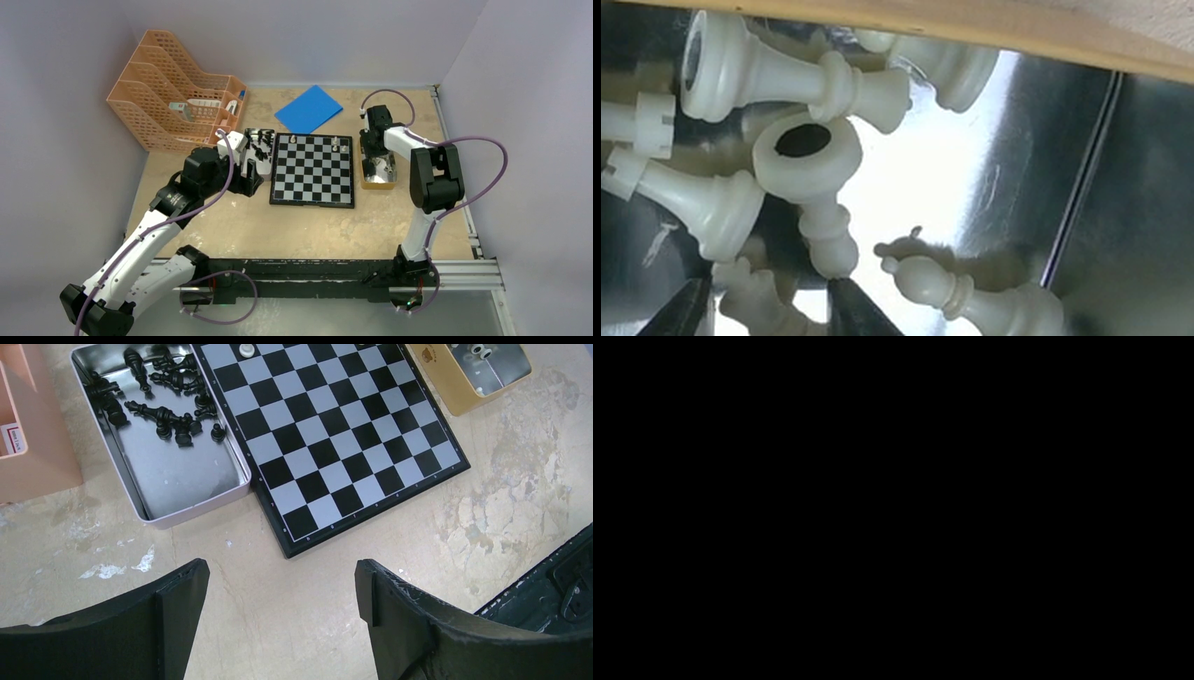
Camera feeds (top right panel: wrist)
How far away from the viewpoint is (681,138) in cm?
12.7

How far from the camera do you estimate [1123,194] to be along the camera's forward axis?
152mm

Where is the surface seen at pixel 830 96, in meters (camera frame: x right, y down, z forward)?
(-0.012, -0.012, 0.126)

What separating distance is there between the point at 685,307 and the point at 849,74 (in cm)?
4.8

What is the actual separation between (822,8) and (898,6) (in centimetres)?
1.7

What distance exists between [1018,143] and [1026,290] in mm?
32

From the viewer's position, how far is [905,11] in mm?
97

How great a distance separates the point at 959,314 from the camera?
0.156m

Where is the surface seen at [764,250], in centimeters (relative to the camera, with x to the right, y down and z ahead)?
(-2.7, 1.6, 14.5)

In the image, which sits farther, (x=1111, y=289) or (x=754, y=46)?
(x=1111, y=289)

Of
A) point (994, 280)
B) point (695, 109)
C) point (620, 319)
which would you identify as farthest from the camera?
point (994, 280)

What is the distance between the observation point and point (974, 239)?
0.161m

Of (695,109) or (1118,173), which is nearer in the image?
(695,109)

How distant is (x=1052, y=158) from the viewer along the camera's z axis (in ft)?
0.522

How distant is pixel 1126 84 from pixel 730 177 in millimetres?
81

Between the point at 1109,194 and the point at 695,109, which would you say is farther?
the point at 1109,194

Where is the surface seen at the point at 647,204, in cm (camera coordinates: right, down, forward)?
(-4.8, 0.7, 13.6)

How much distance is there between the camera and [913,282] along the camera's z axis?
0.506 feet

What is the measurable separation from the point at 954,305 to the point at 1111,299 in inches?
1.20

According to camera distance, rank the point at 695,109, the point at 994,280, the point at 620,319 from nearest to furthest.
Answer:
the point at 695,109 → the point at 620,319 → the point at 994,280

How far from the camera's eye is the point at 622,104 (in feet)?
0.407

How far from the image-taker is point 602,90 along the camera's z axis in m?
0.124

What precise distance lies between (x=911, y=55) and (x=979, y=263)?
0.053m
